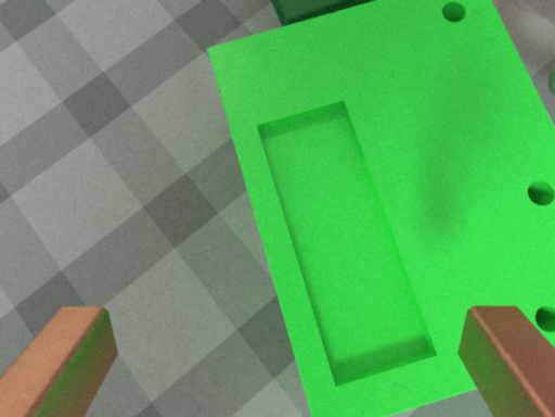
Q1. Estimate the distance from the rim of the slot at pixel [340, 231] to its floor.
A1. About 0.4 cm.

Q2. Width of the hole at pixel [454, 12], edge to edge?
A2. About 0.7 cm.

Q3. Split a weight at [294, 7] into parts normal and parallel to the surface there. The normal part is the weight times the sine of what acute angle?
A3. About 90°.

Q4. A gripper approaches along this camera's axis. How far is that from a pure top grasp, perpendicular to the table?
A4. About 13°.

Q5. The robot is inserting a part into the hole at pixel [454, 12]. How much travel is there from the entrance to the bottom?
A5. About 0.7 cm.

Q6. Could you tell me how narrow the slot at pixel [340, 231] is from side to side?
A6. About 2.6 cm.

